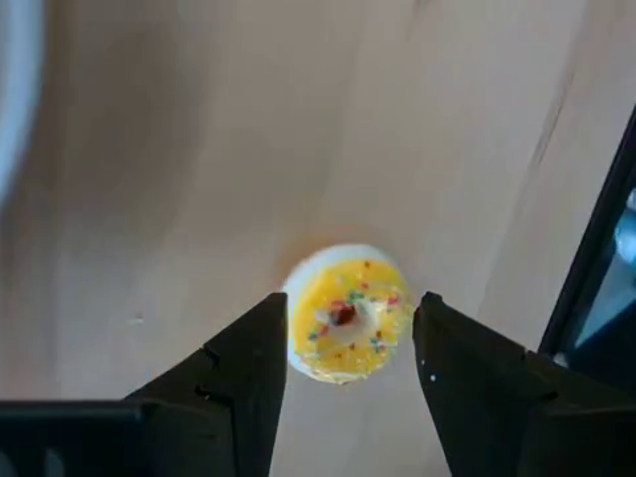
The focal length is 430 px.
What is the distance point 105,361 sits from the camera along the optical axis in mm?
136

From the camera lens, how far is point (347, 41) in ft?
0.45

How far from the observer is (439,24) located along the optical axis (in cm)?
14.8

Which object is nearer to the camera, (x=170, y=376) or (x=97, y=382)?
(x=170, y=376)

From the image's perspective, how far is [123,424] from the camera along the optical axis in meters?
0.03

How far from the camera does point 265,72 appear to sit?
13.0cm

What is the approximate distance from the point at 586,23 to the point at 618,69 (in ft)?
0.11

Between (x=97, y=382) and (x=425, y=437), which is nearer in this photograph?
(x=97, y=382)

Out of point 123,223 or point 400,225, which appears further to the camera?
point 400,225

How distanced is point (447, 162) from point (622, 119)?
0.344 ft

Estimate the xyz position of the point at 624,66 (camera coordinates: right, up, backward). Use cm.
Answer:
(13.8, 7.7, -19.2)

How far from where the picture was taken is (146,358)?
0.464 ft

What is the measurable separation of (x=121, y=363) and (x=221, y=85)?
3.68 inches

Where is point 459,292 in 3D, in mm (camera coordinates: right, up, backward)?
(63, -24, -191)

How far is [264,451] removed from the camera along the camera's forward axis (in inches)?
3.14

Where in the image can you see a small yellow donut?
(347, 318)

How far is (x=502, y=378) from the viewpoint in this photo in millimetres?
65

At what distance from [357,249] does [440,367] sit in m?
0.07
